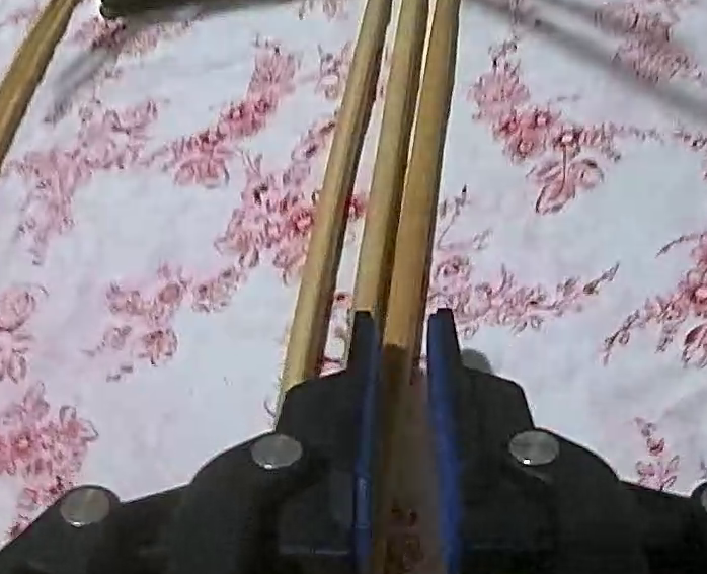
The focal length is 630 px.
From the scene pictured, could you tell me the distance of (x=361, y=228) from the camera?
6.46 inches

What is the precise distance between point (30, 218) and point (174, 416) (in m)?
0.100

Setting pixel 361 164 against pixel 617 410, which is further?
pixel 361 164

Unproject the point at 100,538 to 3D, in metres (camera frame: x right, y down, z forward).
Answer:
(-0.032, 0.032, 0.069)

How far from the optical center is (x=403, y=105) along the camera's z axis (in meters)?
0.177

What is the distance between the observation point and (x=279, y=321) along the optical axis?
0.518 feet

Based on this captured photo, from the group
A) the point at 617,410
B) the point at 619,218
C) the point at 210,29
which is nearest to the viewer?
the point at 617,410

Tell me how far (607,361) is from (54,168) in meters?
0.194

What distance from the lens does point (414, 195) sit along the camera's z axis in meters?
0.162

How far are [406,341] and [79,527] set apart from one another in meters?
0.091

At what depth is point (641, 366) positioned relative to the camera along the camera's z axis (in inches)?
5.04

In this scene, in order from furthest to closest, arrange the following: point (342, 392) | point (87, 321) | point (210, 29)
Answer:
point (210, 29)
point (87, 321)
point (342, 392)

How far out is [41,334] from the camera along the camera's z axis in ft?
0.575

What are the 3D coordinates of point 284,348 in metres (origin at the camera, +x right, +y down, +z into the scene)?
(-0.017, 0.016, 0.154)

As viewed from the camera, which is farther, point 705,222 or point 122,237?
point 122,237

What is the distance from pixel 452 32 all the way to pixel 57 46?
0.615ft

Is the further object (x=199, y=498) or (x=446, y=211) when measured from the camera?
(x=446, y=211)

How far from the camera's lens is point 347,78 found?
7.34 inches

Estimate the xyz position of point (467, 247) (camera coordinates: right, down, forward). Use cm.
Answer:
(2.8, -1.0, 15.3)

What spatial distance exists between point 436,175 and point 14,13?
10.66 inches

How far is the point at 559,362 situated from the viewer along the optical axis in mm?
134

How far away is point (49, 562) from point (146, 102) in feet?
0.602

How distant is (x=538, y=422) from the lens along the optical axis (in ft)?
0.426
